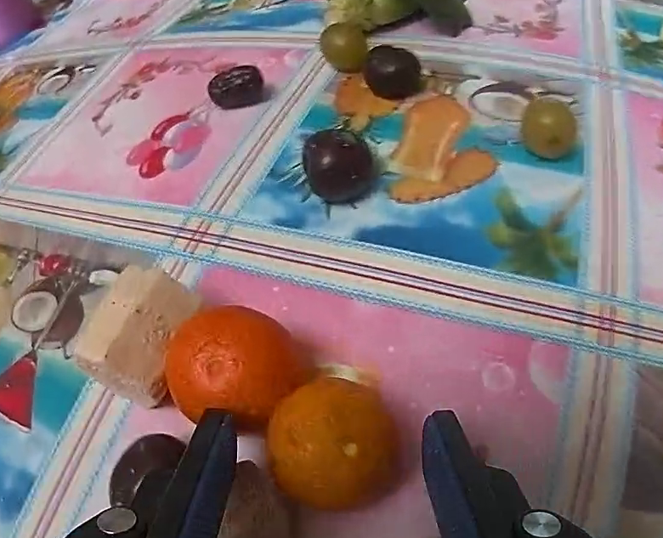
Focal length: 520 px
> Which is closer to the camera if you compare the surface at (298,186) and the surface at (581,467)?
the surface at (581,467)
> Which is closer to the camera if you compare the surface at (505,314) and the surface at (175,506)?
the surface at (175,506)
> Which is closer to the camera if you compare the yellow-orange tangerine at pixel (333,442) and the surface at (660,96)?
the yellow-orange tangerine at pixel (333,442)
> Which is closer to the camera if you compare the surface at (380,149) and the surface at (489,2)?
the surface at (380,149)
